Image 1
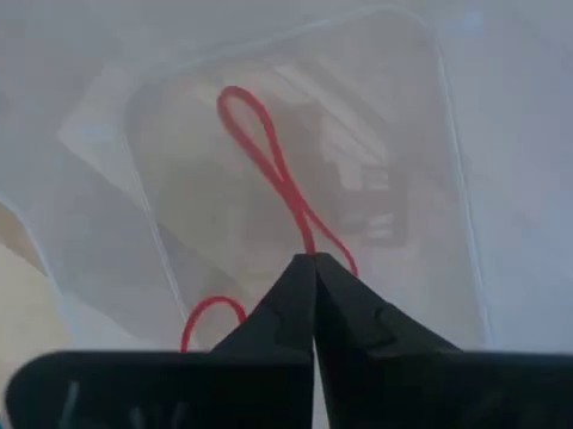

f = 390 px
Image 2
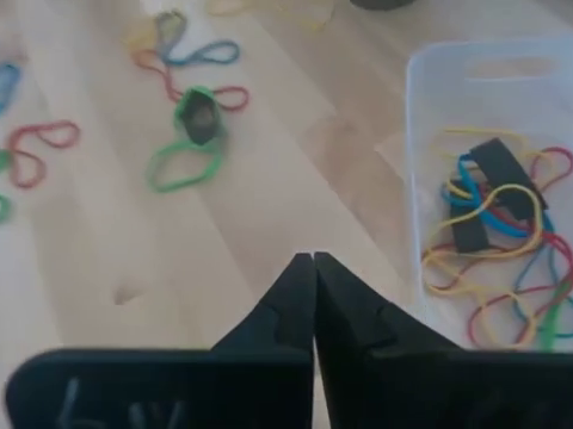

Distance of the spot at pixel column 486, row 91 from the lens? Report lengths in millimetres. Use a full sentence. Relative to the camera, the spot at pixel column 486, row 91 sits at a depth of 328 mm.
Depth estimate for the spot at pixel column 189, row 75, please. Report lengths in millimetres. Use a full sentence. From where the picture was taken, the spot at pixel column 189, row 75 is about 383 mm away.
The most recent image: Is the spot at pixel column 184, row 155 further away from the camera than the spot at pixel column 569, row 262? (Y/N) Y
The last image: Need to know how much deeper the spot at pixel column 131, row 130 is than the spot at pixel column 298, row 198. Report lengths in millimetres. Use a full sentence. The difference in camera distance, the spot at pixel column 131, row 130 minus the spot at pixel column 298, row 198, is 54 mm.
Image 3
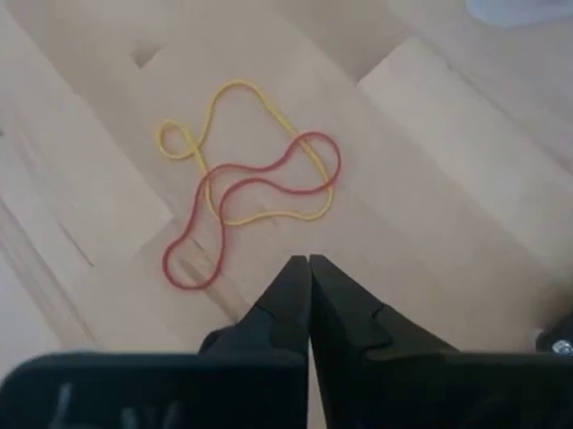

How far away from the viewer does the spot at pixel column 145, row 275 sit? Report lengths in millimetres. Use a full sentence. The spot at pixel column 145, row 275 sits 251 mm from the camera.
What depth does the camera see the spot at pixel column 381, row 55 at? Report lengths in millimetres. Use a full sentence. In camera coordinates, the spot at pixel column 381, row 55 has a depth of 239 mm.
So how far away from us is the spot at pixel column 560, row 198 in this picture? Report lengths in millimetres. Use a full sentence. The distance from the camera to the spot at pixel column 560, row 198 is 216 mm.
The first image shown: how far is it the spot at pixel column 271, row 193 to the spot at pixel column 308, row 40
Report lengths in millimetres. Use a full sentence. Measured in 3D, the distance from the spot at pixel column 271, row 193 to the spot at pixel column 308, row 40 is 55 mm.
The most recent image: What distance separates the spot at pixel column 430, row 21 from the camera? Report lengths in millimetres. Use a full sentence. The spot at pixel column 430, row 21 is at a depth of 236 mm.
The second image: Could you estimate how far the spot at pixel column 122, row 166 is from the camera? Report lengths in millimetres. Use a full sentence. Along the camera's viewing axis, the spot at pixel column 122, row 166 is 344 mm out.
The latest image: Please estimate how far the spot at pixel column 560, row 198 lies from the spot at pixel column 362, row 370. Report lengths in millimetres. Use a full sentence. The spot at pixel column 362, row 370 lies at a distance from the spot at pixel column 560, row 198 of about 208 mm.
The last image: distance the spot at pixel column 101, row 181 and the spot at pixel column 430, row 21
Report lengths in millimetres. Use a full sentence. From the spot at pixel column 101, row 181 to the spot at pixel column 430, row 21 it is 235 mm.
